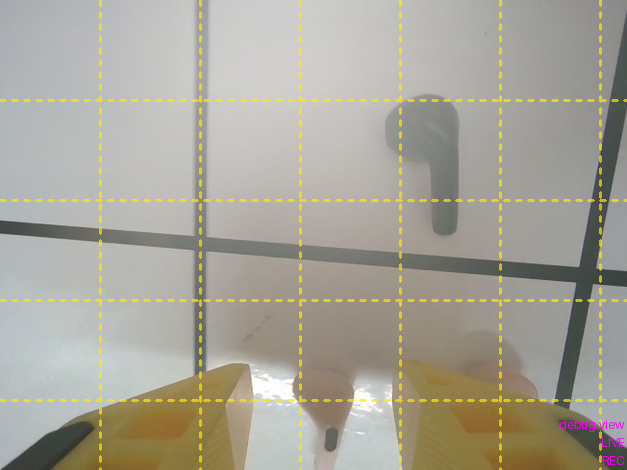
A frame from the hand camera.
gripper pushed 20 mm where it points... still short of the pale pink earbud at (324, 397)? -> no
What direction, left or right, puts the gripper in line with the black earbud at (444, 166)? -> right
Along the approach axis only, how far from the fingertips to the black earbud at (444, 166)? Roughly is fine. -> 15 mm
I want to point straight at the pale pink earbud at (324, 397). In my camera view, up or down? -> down
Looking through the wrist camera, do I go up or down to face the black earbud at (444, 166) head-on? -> up
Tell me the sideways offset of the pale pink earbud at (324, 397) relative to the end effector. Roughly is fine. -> 1 mm to the right
